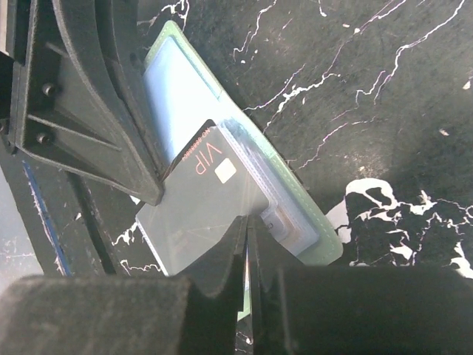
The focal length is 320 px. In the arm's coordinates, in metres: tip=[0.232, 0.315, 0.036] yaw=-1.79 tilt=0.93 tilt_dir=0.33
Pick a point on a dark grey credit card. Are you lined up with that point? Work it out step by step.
Dark grey credit card: pixel (213, 192)
Where the gripper would land, going straight down: (274, 212)
Gap right in the image ≈ -0.024 m
Gap up in the image ≈ 0.011 m
Image right, in the arm's axes = (cos(yaw), sin(yaw)) = (cos(-1.79), sin(-1.79)) = (-0.217, -0.976)
Image up, in the arm's axes = (-sin(yaw), cos(yaw)) = (0.976, -0.217)
Move = gap right · image right + gap up · image up = -0.024 · (-0.217, -0.976) + 0.011 · (0.976, -0.217) = (0.016, 0.021) m
Target = tip + move = (0.232, 0.315) + (0.016, 0.021) = (0.248, 0.336) m
Length of the move = √(0.016² + 0.021²) = 0.026 m
Lined up (within 0.02 m)? 0.026 ≥ 0.02, so no
